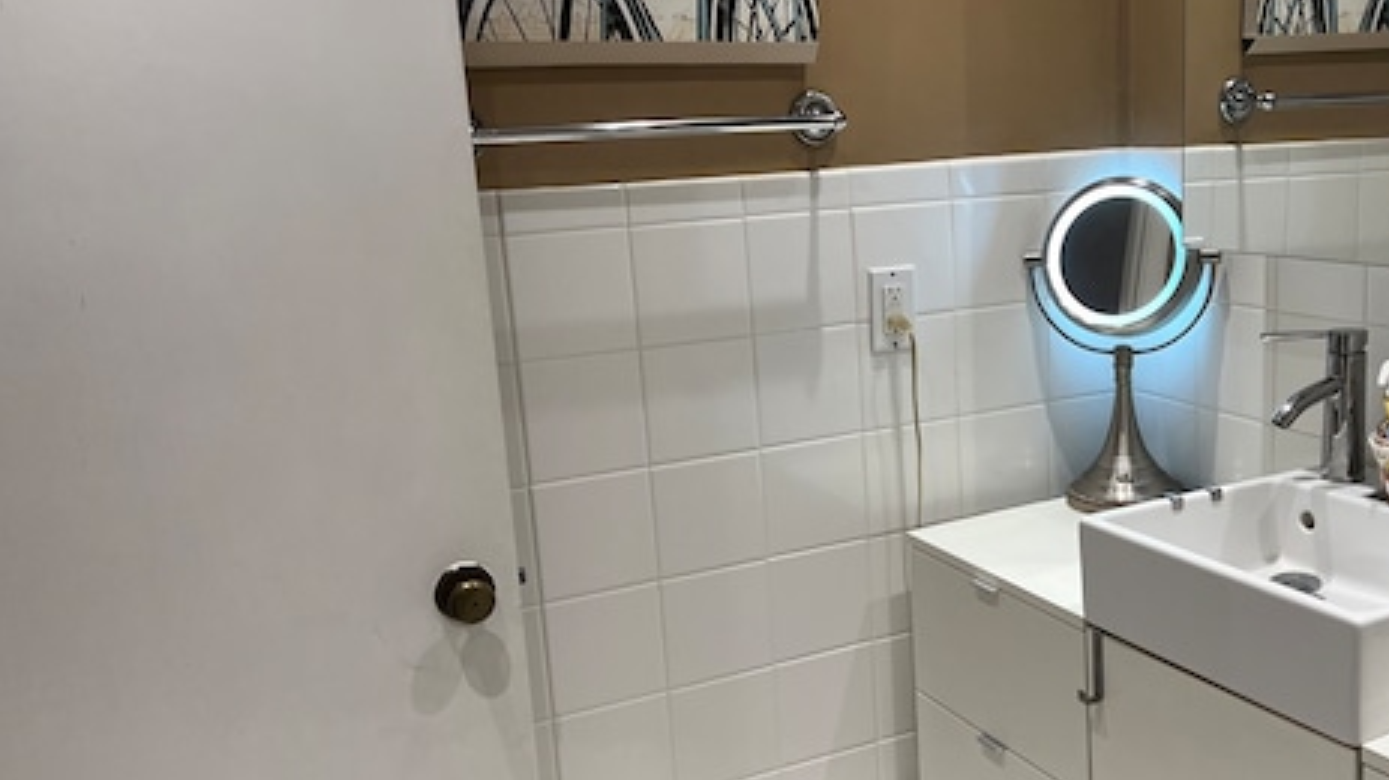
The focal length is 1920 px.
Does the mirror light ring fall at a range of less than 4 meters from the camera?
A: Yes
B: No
A
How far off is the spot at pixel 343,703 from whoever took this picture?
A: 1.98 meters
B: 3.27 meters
A
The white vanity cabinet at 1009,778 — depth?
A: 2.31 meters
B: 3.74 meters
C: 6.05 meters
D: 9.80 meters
A
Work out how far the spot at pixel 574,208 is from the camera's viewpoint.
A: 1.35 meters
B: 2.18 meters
B
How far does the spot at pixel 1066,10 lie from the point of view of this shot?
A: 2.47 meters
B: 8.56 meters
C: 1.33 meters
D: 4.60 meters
A
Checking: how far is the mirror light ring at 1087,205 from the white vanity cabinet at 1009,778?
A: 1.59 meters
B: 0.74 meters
B
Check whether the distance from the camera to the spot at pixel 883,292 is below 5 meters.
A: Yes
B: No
A
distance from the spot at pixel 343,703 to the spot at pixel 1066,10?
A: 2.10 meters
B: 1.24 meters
B
